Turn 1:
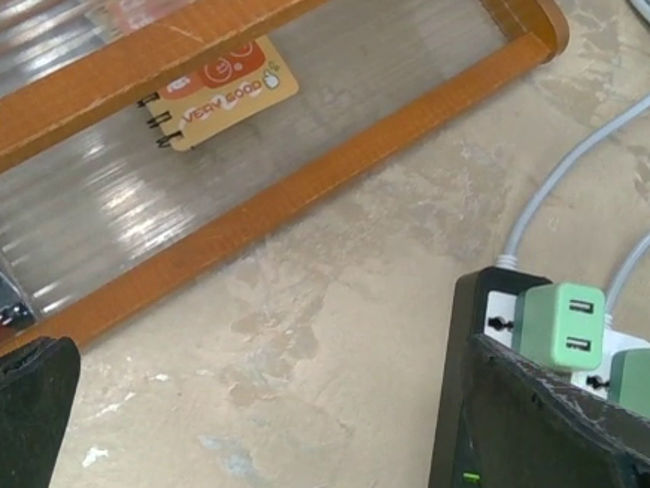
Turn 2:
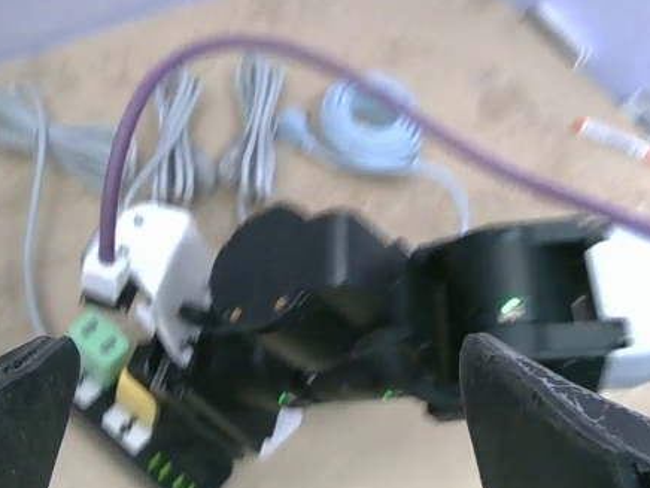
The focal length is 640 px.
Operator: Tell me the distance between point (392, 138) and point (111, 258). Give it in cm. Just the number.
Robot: 40.1
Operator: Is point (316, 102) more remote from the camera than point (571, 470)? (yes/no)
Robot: Yes.
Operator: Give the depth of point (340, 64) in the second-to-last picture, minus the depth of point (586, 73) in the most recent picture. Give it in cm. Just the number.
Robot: -45.5
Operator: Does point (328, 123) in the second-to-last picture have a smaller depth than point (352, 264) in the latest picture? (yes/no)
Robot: No.
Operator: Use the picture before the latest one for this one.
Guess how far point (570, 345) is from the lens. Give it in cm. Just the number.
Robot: 30.4
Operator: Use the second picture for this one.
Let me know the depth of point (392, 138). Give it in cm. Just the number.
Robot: 64.7
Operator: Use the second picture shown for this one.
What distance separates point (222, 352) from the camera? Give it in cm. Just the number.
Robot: 33.9
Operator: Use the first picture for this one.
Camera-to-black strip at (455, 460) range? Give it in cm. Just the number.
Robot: 33.3
